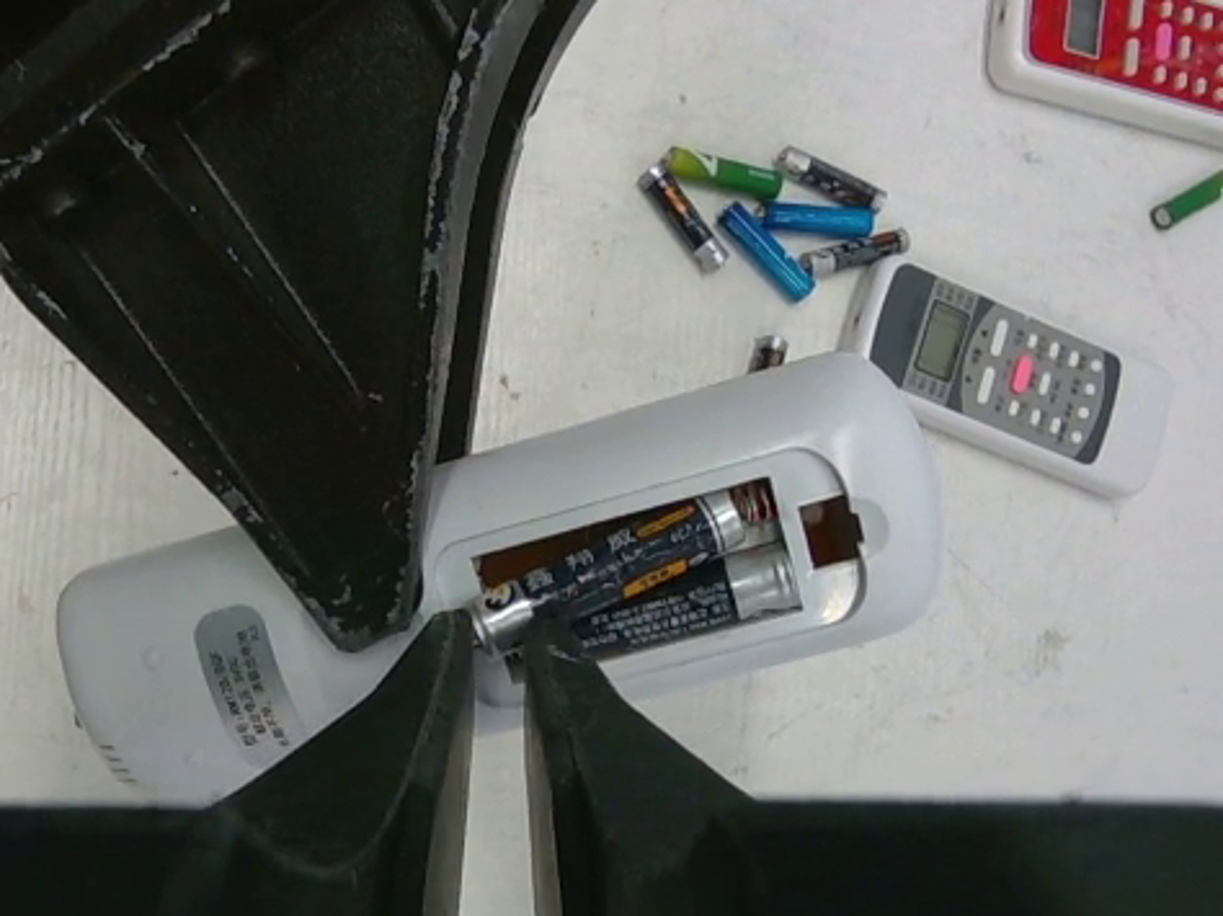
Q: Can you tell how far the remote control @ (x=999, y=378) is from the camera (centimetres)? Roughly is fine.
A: 37 cm
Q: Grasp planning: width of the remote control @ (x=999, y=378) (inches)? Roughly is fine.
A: 2 in
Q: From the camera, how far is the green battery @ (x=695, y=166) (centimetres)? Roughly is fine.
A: 36 cm
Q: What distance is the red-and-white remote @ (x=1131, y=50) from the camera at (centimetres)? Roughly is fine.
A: 39 cm
